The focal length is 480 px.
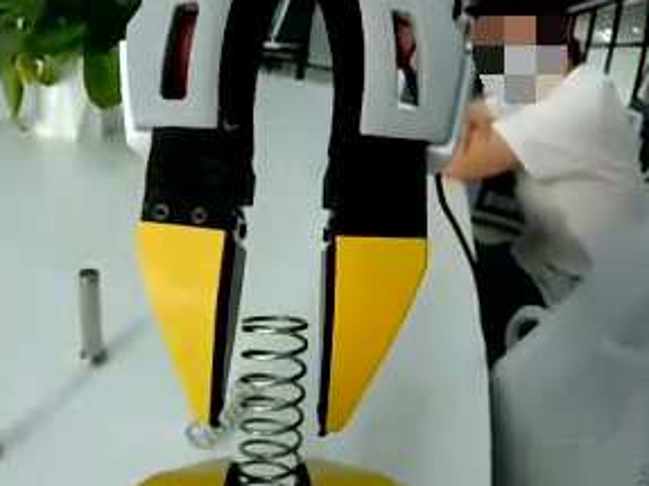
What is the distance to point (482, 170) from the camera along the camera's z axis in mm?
801

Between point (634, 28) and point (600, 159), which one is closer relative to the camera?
point (600, 159)

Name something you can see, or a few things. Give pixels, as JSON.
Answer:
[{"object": "spring", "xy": [272, 392]}]

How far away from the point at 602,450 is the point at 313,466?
0.190 meters

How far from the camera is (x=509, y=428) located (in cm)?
27.0

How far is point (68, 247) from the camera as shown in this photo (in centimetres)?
35.4

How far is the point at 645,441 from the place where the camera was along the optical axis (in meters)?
0.188

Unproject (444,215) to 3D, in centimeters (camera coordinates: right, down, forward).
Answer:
(15.8, -3.6, 61.5)

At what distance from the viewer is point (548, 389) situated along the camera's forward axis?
26.5cm

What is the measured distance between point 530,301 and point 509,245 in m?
0.178

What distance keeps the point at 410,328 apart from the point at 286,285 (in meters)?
0.102

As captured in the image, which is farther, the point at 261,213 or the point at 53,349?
the point at 261,213

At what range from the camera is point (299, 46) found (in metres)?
1.856

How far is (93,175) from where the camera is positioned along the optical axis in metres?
0.512

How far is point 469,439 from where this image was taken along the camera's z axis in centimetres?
25.6

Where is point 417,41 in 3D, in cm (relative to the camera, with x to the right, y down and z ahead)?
(2.4, -4.8, 10.7)

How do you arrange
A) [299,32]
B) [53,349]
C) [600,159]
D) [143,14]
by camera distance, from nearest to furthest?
[143,14] < [53,349] < [600,159] < [299,32]

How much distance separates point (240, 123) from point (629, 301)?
254mm
